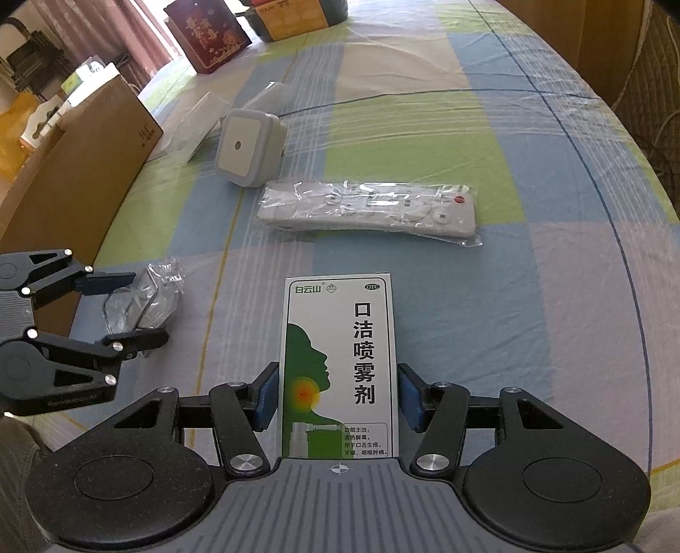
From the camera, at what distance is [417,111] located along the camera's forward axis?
253 mm

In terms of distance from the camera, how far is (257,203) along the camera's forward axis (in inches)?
9.92

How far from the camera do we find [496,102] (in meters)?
0.236

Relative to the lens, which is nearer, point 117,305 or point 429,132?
point 117,305

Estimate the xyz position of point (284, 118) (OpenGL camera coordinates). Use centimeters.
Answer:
(-5.7, 18.9, -29.9)

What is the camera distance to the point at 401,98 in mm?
266

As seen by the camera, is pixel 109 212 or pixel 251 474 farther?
pixel 109 212

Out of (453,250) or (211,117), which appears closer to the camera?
(453,250)

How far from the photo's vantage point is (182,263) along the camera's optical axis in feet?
0.816

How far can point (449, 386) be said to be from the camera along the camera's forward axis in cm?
9.5

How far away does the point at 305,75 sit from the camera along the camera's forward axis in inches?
13.06

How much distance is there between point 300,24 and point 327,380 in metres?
0.556

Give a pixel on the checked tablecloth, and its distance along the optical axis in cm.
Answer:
(489,298), 17.2 cm

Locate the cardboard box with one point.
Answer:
(72,170)

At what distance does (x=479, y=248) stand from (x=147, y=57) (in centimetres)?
174.6

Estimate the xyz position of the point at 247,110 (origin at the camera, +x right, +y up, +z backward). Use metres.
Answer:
(-0.078, 0.159, -0.233)

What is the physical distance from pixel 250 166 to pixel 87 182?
9.09 inches

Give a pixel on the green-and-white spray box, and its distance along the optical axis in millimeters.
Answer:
[340,362], 128 millimeters

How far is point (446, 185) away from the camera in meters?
0.200

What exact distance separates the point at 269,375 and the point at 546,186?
0.224 metres
